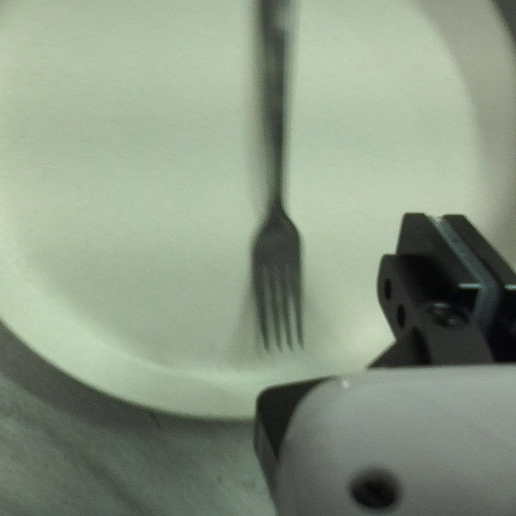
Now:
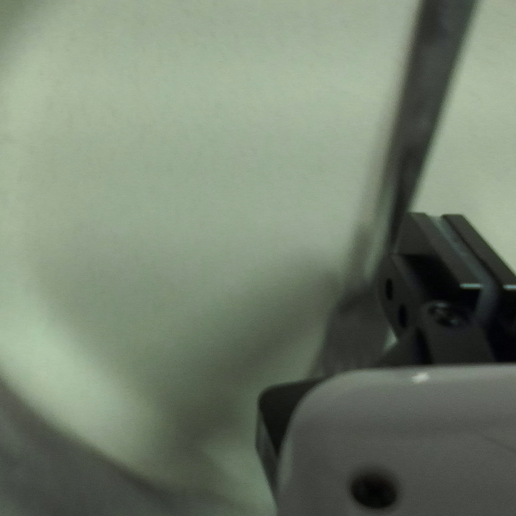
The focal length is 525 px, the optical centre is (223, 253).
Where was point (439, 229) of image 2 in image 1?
on the gripper
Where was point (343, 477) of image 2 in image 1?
on the gripper
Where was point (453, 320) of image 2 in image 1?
on the gripper
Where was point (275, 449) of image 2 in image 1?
on the gripper
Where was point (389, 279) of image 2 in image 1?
on the gripper
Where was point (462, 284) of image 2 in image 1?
on the gripper
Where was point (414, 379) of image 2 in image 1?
on the gripper
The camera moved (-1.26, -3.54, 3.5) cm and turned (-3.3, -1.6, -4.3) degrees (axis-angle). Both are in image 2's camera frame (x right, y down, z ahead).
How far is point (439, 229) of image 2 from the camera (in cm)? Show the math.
Match in image 1: it moves with the camera, so can't triangulate
Depth by eye ~ 14.0 cm
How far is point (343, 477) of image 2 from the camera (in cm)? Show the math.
Match in image 1: it moves with the camera, so can't triangulate
Depth by eye ~ 6.7 cm
